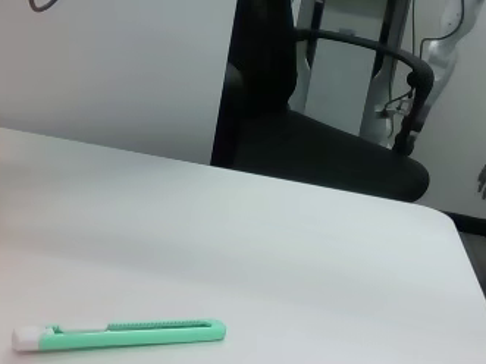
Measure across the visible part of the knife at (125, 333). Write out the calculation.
Actual size: about 12.5 cm
Opposite edges: (12, 340), (224, 328)
Size in the image = sqrt((224 - 12)^2 + (340 - 328)^2) = 212 px
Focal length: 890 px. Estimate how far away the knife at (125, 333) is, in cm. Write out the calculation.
Depth = focal length * actual size / size in the image = 890 * 12.5 / 212 = 52.5 cm
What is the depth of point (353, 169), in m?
1.825
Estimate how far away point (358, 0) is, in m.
2.622
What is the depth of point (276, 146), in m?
1.896
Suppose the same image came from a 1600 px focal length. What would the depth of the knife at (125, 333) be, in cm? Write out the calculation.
Depth = focal length * actual size / size in the image = 1600 * 12.5 / 212 = 94.3 cm
